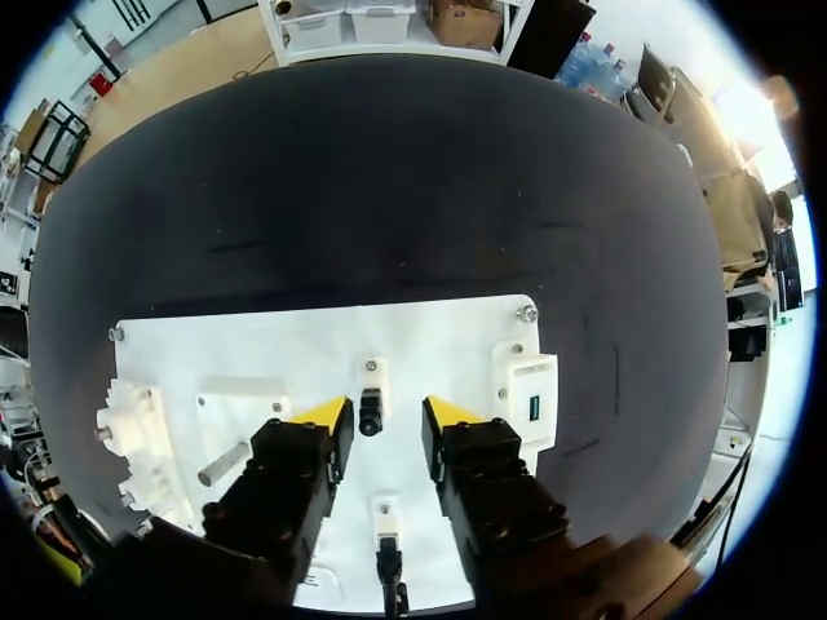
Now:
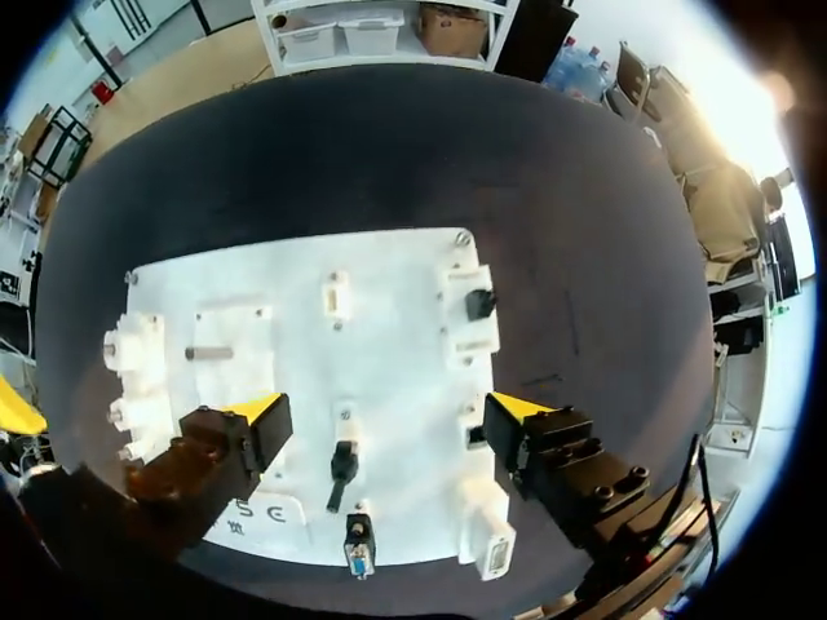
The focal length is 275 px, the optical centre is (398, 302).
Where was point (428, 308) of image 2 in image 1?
[482, 396]
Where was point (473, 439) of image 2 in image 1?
hidden
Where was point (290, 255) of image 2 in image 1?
[308, 330]
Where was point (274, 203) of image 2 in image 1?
[281, 252]
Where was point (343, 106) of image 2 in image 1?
[364, 113]
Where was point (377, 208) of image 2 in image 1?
[420, 265]
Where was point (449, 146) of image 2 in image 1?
[501, 176]
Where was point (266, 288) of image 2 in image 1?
[286, 371]
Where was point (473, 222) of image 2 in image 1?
[532, 283]
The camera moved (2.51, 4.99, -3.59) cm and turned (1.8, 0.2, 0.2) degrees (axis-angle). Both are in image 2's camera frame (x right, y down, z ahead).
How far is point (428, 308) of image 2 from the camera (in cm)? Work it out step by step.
Same point in image 1: (482, 396)
Lens distortion: too large to triangulate
Depth by eye: about 16.8 cm
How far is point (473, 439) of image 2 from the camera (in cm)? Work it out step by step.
Same point in image 1: hidden, so can't triangulate
Depth by eye: about 14.2 cm
